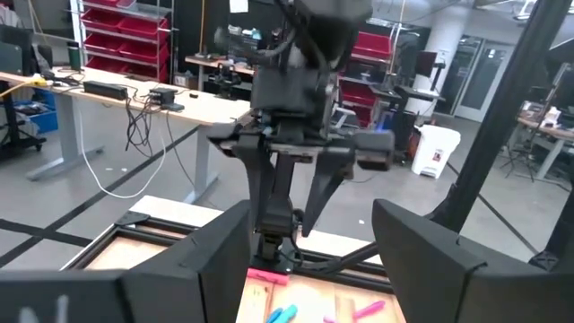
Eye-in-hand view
**Question:** Let me check the distance from pixel (x=404, y=172) to pixel (x=362, y=119). I need it in m. Just the number.
**Answer:** 0.99

**Question:** Which is nearer to us in this shot, pixel (x=308, y=223) or pixel (x=536, y=212)?
**Answer:** pixel (x=308, y=223)

**Question:** Quick sanity check: pixel (x=362, y=119) more than 8 m out from the camera? (Y/N)
**Answer:** N

**Question:** please estimate depth for pixel (x=480, y=221)
I need it in m. Just the number.
**Answer:** 2.93

**Question:** Tell me how far into the scene pixel (x=198, y=22) sits, measured from the camera. I need it in m. Just the number.
**Answer:** 4.35

